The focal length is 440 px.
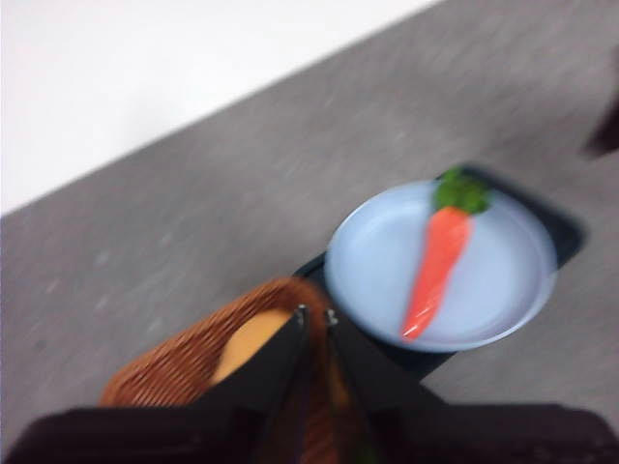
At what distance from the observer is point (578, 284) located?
41.0 cm

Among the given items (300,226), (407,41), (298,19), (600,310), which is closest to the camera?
(600,310)

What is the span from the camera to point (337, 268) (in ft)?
1.444

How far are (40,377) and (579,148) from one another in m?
0.651

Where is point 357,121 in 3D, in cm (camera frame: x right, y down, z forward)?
(5.9, -16.4, 64.5)

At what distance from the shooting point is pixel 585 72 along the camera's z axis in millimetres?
620

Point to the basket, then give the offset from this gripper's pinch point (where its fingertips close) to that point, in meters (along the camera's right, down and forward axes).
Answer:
(163,373), offset (-0.131, 0.090, 0.252)

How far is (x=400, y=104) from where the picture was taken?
2.133 feet

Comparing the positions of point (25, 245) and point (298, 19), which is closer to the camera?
point (25, 245)

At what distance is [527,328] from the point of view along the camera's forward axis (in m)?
0.390

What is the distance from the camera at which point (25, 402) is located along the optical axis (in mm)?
438

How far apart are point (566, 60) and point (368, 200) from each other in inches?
16.15

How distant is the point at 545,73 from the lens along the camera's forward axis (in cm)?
63.5

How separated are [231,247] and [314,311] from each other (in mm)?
193

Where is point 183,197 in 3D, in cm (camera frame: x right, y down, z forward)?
(-18.3, -4.8, 60.4)

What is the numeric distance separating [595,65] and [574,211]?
299mm

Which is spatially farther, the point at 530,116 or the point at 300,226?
the point at 530,116

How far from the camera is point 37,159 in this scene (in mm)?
626

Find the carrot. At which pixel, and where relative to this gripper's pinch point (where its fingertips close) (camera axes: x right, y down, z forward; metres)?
(434, 261), offset (0.113, -0.002, 0.301)
